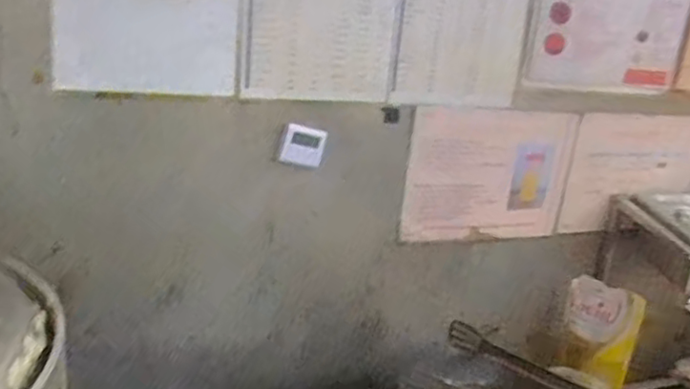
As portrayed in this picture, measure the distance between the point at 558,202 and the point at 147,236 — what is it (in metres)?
0.68

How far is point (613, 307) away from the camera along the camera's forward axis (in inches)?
43.71

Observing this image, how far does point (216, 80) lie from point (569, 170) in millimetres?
619

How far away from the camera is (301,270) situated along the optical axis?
0.97m

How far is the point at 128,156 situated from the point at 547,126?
0.65m

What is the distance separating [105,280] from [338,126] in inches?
14.67

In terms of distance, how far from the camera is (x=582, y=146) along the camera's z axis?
1123 mm

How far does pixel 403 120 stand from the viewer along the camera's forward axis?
982 millimetres

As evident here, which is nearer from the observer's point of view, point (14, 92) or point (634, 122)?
point (14, 92)

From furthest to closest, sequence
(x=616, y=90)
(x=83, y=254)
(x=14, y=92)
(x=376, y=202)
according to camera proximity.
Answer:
(x=616, y=90)
(x=376, y=202)
(x=83, y=254)
(x=14, y=92)

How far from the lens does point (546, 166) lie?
3.599ft

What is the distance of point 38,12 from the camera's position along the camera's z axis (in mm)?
749

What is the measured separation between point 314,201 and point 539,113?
0.39 meters

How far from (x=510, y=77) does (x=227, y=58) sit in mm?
452

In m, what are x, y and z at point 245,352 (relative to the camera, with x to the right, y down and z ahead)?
(-0.142, 0.226, 0.954)

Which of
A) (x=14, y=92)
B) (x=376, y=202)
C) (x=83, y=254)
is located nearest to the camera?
(x=14, y=92)

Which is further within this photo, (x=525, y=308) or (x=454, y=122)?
(x=525, y=308)

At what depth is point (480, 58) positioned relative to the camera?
1.02m

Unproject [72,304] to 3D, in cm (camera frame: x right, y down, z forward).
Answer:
(-34.6, 13.9, 84.2)

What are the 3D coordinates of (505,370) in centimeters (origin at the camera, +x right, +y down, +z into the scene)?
(22.4, 24.5, 92.6)

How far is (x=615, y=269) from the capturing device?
47.82 inches

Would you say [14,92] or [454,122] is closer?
[14,92]

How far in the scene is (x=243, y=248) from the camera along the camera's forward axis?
933mm
